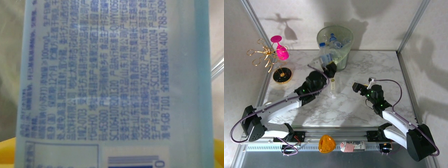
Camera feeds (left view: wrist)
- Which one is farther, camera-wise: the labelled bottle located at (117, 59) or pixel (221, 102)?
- Pixel (221, 102)
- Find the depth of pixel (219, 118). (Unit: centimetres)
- Around 69.2cm
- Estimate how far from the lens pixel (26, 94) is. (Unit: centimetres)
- Around 5.6cm
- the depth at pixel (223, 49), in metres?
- Around 0.684m
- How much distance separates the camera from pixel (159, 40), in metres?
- Around 0.056m
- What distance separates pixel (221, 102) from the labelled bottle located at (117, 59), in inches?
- Around 30.1in
